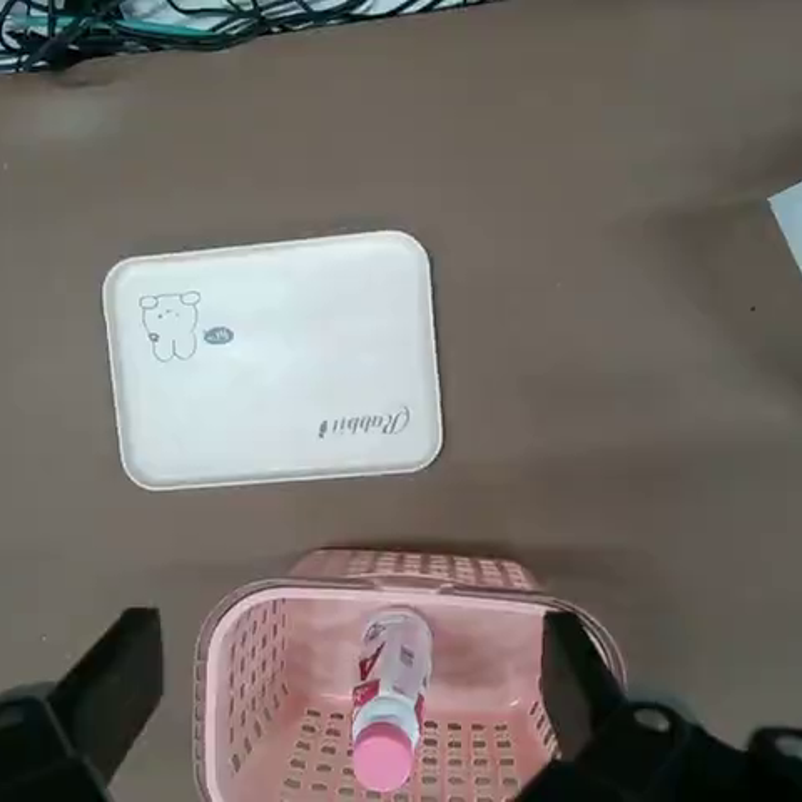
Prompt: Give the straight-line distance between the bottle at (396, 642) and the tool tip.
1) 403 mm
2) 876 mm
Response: 1

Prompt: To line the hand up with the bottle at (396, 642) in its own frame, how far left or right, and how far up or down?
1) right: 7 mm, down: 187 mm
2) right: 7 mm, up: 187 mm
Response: 1

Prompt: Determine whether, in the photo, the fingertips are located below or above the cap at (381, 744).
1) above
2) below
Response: 1

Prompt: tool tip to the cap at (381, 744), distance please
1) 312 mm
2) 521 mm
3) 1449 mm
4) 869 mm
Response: 1

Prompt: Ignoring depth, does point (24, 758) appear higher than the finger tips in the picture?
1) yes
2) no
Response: 2

